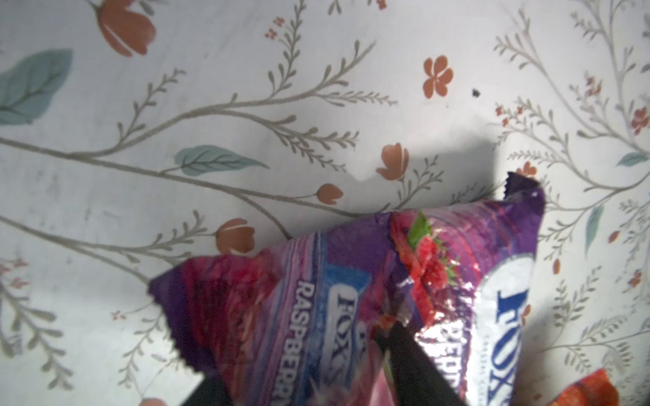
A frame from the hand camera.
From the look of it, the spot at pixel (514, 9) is 109mm from the camera.
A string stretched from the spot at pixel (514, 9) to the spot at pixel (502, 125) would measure 48mm.
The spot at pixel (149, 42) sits 76mm from the camera.
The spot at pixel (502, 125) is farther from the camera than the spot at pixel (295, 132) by 26mm.
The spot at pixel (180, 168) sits 84mm from the camera.
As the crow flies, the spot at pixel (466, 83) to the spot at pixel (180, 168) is 127mm.
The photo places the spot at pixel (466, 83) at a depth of 109mm.
